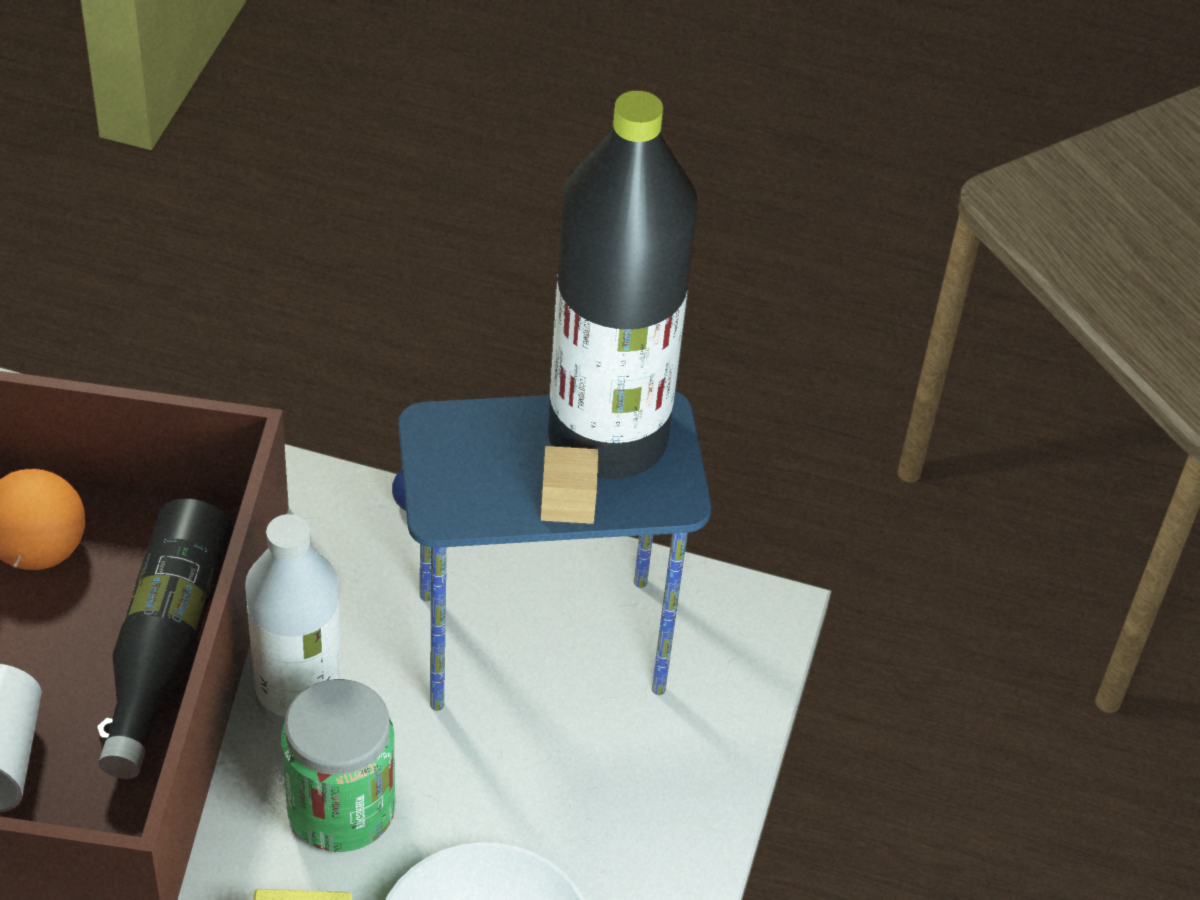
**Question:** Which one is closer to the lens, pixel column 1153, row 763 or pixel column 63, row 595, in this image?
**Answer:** Pixel column 63, row 595

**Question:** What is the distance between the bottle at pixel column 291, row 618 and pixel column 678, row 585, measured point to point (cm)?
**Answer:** Approx. 28 centimetres

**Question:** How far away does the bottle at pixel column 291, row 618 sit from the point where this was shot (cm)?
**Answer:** Approx. 168 centimetres

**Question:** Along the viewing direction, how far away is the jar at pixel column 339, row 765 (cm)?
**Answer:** Approx. 164 centimetres

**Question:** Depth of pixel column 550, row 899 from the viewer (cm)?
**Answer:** Approx. 169 centimetres

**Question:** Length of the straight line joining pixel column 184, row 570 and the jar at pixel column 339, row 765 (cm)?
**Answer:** Approx. 25 centimetres

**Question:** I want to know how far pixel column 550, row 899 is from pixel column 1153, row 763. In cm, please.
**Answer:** Approx. 111 centimetres

